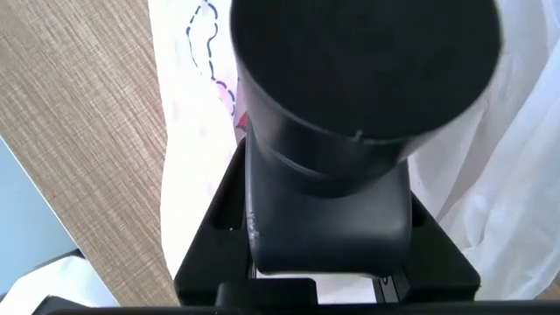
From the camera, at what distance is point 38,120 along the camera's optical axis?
0.631ft

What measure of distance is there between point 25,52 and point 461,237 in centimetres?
32.7

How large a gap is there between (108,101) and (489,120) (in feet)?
0.897

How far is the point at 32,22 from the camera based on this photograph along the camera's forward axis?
197 millimetres

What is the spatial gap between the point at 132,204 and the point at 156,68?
95 mm

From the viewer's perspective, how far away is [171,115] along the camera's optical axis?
0.187 m

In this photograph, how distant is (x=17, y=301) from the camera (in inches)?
23.11

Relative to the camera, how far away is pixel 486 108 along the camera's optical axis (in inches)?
8.18

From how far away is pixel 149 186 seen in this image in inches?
7.58

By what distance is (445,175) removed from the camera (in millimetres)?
204

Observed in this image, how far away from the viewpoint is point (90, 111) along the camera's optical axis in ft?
0.638

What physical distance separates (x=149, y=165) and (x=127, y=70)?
2.72 inches

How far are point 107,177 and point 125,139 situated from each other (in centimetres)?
2.8

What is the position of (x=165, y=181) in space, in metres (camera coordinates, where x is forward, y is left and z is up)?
(0.188, 0.076, -0.017)

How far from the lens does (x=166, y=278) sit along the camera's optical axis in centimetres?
18.8

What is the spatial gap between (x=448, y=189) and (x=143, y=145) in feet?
0.708

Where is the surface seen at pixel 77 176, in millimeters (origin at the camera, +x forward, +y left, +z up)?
(191, 138, -14)

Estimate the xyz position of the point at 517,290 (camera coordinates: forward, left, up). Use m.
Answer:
(0.177, -0.147, -0.084)
